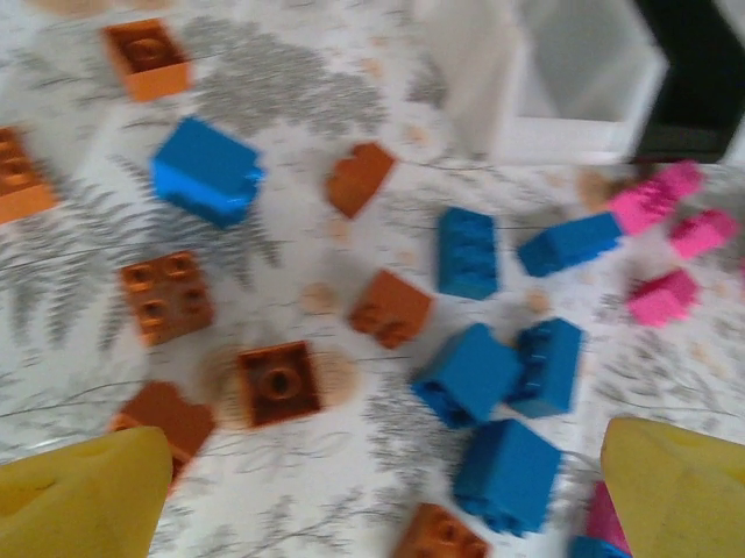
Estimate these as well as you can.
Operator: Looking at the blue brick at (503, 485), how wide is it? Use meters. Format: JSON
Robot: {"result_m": 0.040}
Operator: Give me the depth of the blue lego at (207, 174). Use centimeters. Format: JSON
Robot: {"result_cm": 20.3}
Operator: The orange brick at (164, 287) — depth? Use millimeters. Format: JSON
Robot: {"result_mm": 187}
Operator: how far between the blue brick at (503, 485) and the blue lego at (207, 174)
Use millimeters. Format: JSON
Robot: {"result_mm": 189}
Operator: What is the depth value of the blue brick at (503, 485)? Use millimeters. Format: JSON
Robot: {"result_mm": 196}
